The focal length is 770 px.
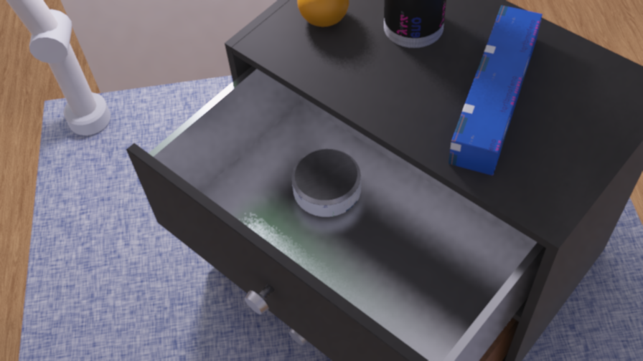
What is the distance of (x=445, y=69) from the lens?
857 millimetres

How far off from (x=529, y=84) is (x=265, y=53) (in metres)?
0.298

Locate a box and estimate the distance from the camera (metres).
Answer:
(494,91), 0.783 metres

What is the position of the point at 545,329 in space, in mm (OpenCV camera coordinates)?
(301, 200, 1034)

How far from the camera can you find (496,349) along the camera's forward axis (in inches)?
35.28

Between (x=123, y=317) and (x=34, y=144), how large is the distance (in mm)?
1329

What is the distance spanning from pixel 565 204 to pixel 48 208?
0.803 meters

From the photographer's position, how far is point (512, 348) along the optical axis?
92.4cm

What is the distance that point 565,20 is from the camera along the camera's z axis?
242.5 cm

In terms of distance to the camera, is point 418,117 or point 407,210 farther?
point 407,210

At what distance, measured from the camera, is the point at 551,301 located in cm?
91.1

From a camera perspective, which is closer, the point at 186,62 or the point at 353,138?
the point at 353,138

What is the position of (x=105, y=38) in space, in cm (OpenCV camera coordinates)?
(-46.7, -30.8, 166.4)

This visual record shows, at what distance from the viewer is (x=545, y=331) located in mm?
1037

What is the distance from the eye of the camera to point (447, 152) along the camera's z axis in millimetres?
790

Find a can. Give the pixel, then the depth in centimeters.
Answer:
[326,183], 93.3 centimeters

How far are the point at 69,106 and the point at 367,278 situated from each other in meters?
0.629

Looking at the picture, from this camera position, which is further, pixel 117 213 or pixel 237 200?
pixel 117 213

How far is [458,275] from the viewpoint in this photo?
2.921 ft
